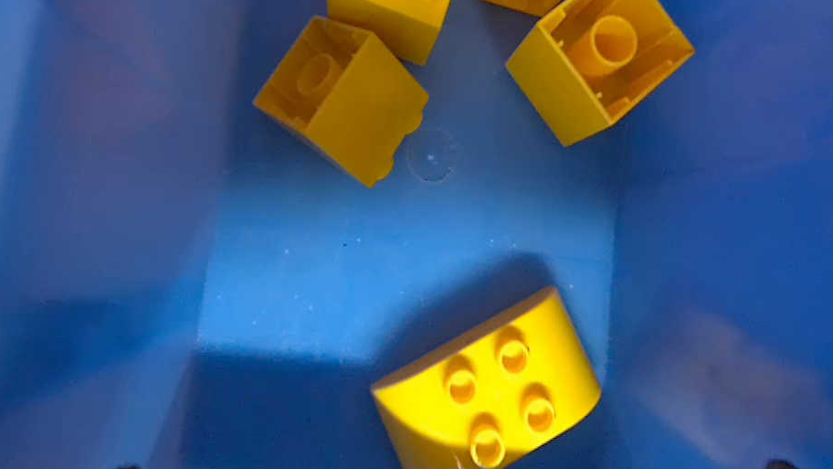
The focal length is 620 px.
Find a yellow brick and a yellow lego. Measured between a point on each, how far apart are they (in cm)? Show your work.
Yellow brick: at (338, 93), depth ~ 16.6 cm
Yellow lego: at (471, 406), depth ~ 16.9 cm
Gap across the image ~ 8.7 cm
Depth gap = 16.9 - 16.6 = 0.3 cm
Total distance = sqrt(gap across the image**2 + depth gap**2) = sqrt(8.7**2 + 0.3**2) = 8.7 cm
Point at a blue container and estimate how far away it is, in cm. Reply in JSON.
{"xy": [155, 295], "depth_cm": 14.1}
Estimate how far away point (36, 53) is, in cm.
8.3
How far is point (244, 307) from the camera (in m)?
0.18
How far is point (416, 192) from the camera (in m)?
0.19
